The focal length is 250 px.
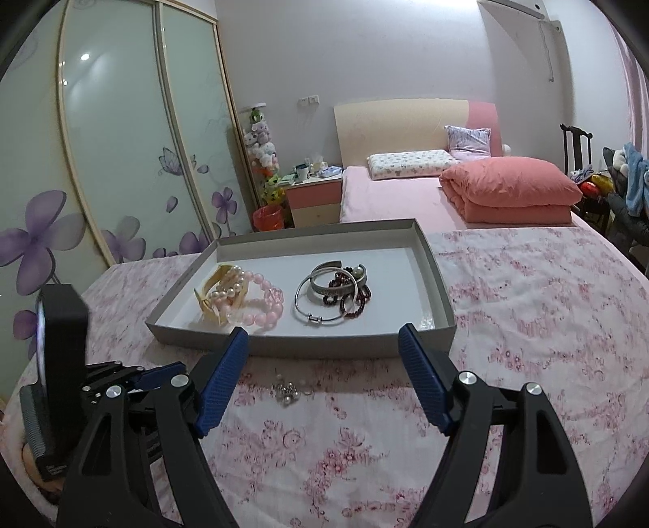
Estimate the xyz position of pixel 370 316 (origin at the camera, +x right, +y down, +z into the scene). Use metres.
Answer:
(0.046, 0.051, 0.241)

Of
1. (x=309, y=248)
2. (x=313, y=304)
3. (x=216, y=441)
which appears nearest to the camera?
(x=216, y=441)

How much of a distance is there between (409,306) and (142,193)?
52.83 inches

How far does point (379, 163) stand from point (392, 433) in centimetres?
174.7

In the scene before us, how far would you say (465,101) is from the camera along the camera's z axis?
1.524 metres

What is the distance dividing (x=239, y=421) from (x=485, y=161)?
1.362 metres

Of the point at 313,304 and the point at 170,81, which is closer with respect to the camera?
the point at 313,304

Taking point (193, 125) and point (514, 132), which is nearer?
point (193, 125)

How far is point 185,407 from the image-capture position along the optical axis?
2.44 inches

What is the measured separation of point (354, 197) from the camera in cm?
141.2

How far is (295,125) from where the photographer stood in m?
1.903

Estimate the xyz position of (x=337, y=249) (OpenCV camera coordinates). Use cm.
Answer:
(1.9, -2.0, 35.7)

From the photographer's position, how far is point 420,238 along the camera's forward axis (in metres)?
0.309

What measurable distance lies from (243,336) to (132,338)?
0.931ft

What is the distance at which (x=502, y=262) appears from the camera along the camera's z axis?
0.877 ft

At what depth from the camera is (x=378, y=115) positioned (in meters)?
1.728

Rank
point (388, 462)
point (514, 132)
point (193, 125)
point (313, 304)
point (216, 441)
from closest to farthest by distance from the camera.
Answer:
point (388, 462)
point (216, 441)
point (313, 304)
point (193, 125)
point (514, 132)

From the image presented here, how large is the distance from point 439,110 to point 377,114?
1.732 feet

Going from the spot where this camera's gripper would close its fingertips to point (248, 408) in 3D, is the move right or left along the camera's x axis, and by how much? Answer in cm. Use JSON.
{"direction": "left", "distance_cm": 6.3}

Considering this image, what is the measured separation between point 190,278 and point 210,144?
5.432ft

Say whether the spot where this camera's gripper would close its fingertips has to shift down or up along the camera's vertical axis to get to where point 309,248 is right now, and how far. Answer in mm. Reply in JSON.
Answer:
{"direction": "up", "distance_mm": 59}

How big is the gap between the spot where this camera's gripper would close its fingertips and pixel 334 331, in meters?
0.108

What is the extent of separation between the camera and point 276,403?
17.6cm

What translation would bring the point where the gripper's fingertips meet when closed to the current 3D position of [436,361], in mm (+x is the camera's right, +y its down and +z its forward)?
(41, 1, -46)

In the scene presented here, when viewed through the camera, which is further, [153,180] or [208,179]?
[208,179]

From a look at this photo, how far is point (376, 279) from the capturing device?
28.9cm

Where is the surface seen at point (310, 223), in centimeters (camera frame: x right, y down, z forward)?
(-11.4, -32.5, 202.5)
